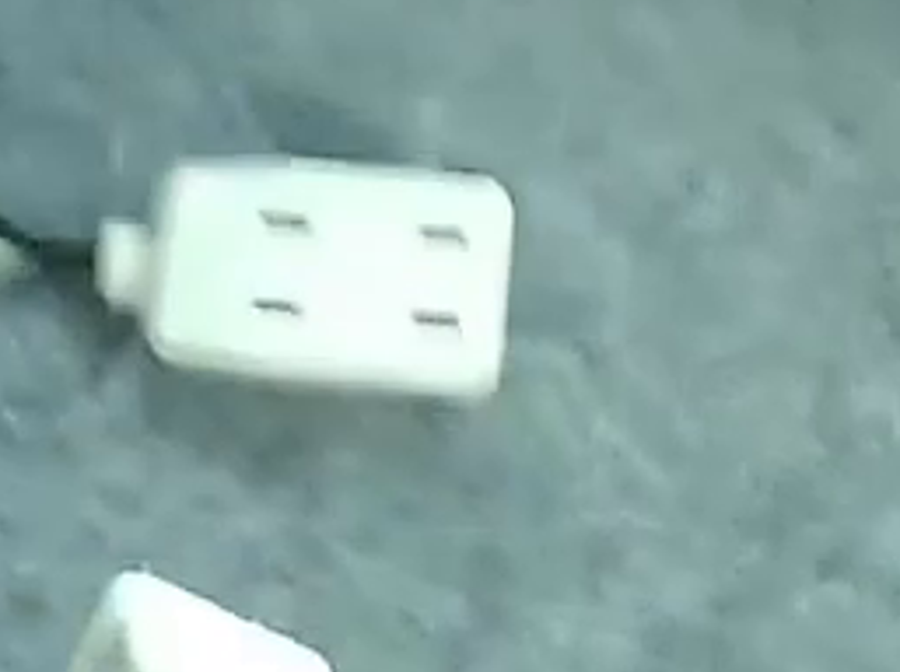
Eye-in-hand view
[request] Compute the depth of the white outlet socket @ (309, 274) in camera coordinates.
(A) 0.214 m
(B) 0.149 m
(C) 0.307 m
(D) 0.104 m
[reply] (A) 0.214 m
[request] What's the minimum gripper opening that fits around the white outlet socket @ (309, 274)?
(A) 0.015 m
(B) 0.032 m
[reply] (B) 0.032 m
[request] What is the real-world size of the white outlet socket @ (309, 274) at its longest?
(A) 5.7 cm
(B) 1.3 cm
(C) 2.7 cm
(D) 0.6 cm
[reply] (A) 5.7 cm
